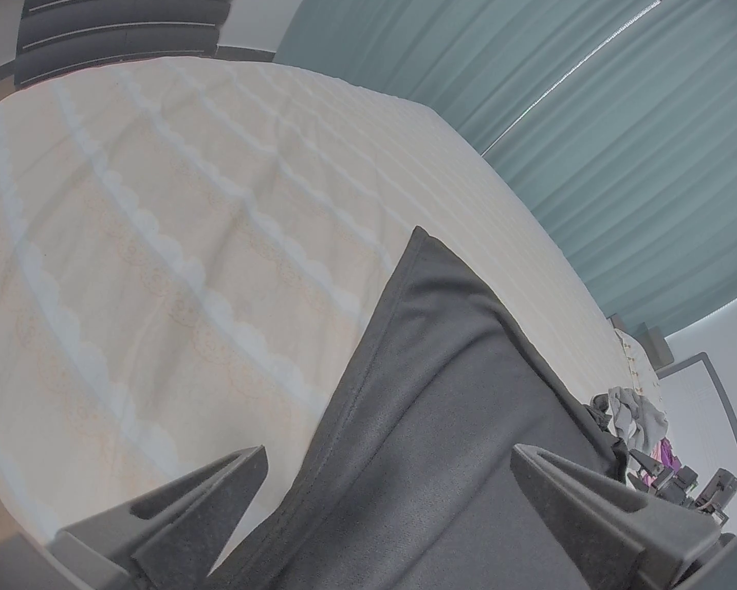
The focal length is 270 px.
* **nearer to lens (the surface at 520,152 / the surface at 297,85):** the surface at 297,85
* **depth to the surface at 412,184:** 41.8 cm
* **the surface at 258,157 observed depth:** 24.9 cm
